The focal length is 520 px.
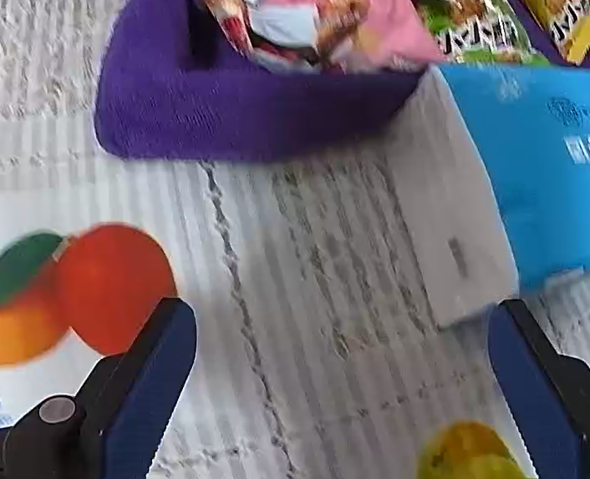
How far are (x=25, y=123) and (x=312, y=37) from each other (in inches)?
4.83

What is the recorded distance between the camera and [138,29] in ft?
0.56

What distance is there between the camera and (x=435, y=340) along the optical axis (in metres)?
0.19

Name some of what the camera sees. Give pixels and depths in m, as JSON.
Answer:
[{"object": "purple towel", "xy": [218, 104], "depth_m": 0.177}]

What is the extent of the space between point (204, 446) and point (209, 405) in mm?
14

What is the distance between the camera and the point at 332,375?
0.584 ft

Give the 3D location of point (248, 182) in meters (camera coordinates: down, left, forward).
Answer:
(-0.022, 0.018, 0.201)

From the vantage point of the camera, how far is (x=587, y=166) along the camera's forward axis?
0.16 metres

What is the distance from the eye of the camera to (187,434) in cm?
16.0

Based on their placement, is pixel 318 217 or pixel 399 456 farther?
pixel 318 217

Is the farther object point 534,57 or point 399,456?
point 534,57

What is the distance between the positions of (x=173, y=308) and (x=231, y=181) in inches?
3.74

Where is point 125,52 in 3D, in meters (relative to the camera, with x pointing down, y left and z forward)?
(-0.067, 0.063, 0.172)

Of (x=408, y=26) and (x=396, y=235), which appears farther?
(x=396, y=235)

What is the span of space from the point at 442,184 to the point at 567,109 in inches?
2.27

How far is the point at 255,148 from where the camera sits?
0.19m

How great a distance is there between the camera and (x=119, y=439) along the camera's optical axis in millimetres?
78

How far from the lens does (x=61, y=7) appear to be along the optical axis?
21.5 cm
